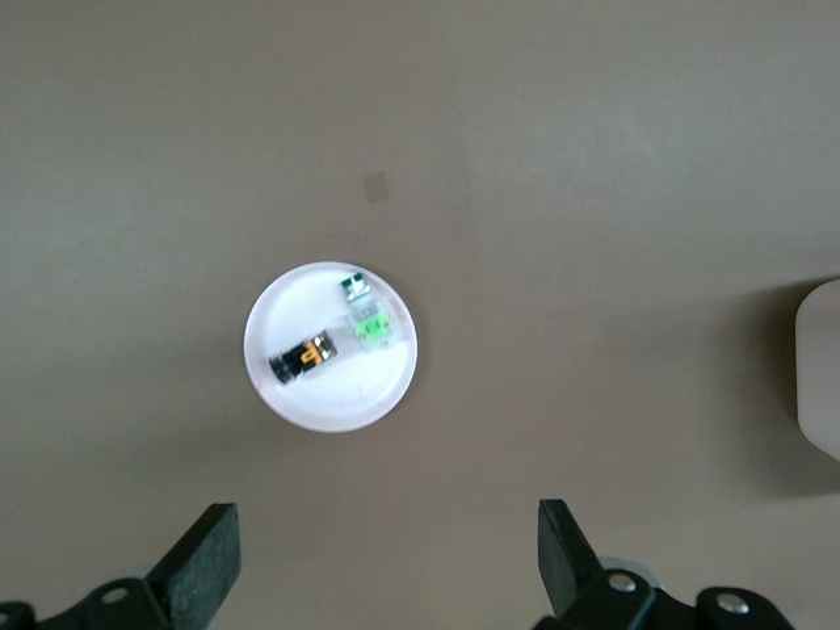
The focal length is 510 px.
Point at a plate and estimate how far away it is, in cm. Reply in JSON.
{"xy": [355, 387], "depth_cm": 56.9}
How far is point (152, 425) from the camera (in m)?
0.574
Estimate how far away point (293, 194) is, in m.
0.535
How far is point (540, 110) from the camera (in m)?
0.526
